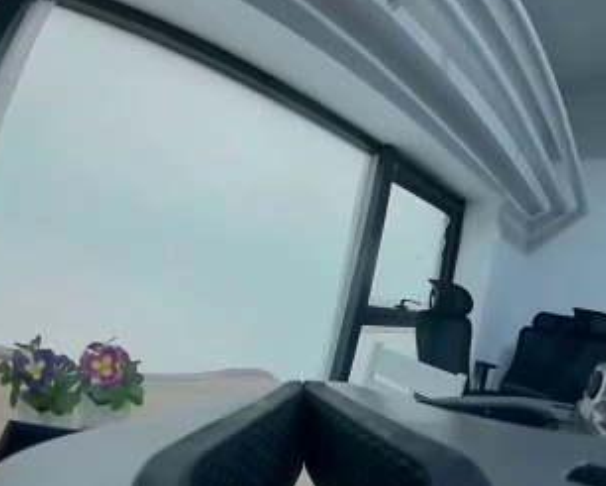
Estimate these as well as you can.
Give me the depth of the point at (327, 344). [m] 1.428
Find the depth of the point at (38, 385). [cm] 27.4
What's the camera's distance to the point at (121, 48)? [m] 0.814
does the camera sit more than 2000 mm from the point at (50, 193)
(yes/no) no
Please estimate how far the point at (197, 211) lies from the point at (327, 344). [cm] 88.9
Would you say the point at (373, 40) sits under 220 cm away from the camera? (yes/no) yes
